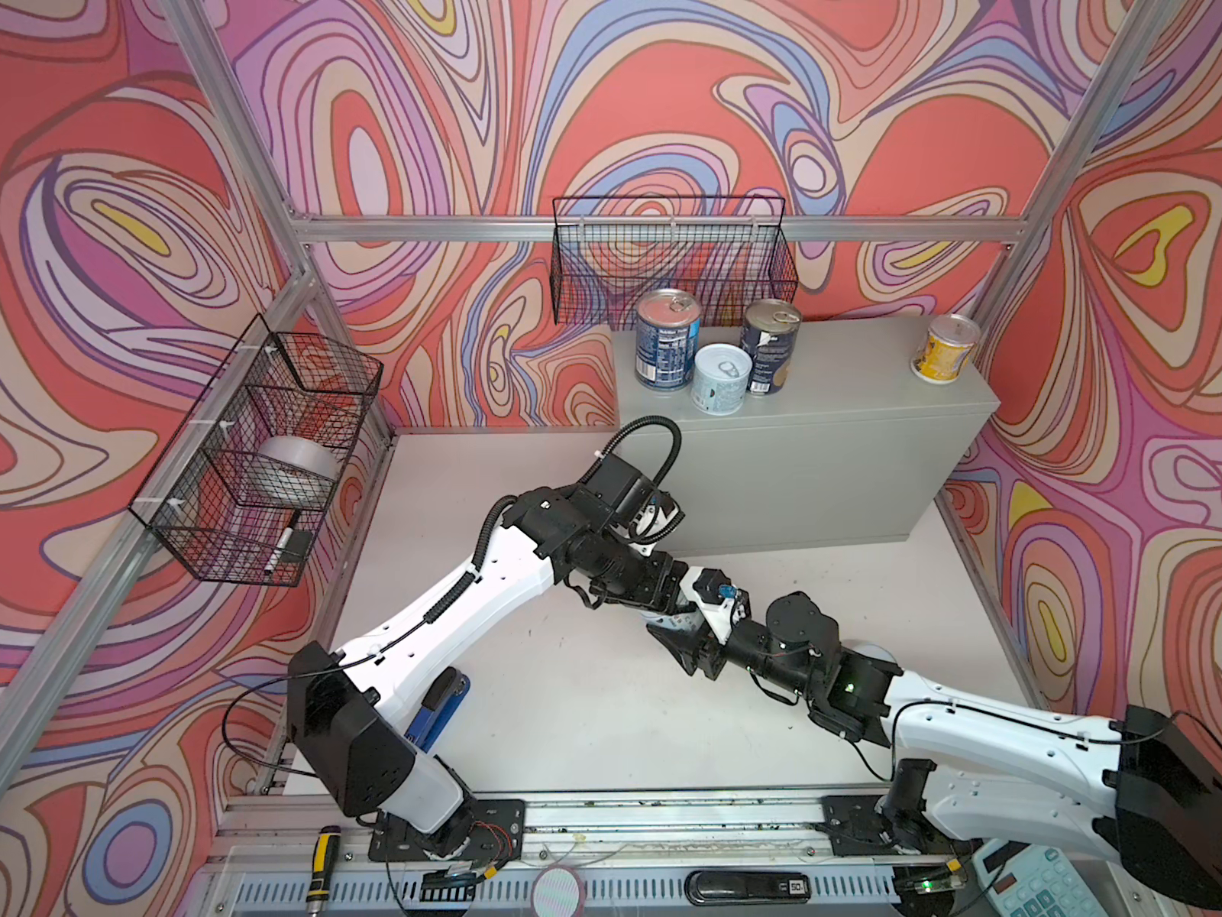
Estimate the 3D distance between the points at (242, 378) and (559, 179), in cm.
55.5
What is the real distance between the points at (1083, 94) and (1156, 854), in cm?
95.6
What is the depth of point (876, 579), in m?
1.003
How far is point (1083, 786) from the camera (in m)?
0.444
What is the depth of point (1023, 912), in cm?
67.5
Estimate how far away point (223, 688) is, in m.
0.773
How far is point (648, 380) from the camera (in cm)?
78.7
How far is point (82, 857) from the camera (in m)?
0.560
